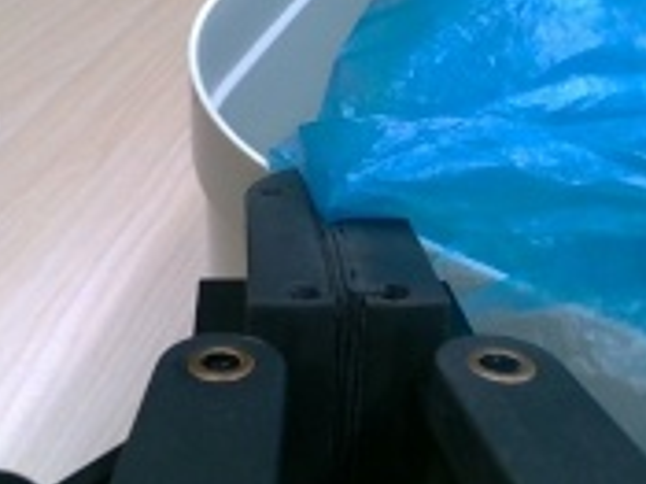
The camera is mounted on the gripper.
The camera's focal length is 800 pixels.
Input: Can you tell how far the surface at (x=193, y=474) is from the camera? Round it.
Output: 6 centimeters
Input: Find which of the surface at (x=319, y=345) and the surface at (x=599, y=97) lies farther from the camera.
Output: the surface at (x=599, y=97)
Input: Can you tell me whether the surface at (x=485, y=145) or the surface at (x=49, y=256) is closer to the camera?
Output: the surface at (x=485, y=145)
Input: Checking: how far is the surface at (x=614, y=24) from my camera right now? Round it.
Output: 16 centimeters
